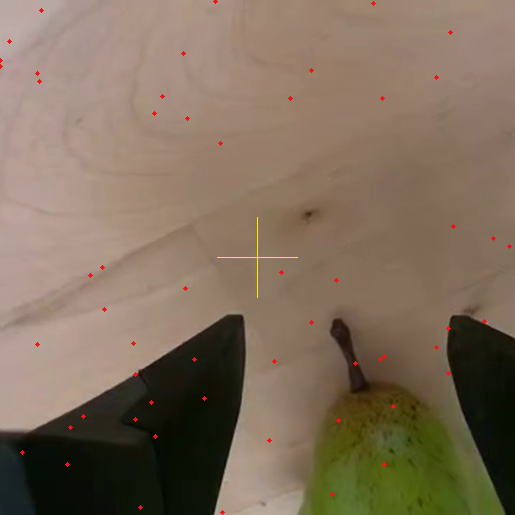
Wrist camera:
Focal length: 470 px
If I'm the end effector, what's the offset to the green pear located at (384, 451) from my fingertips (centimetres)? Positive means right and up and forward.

0.8, -2.1, -1.2

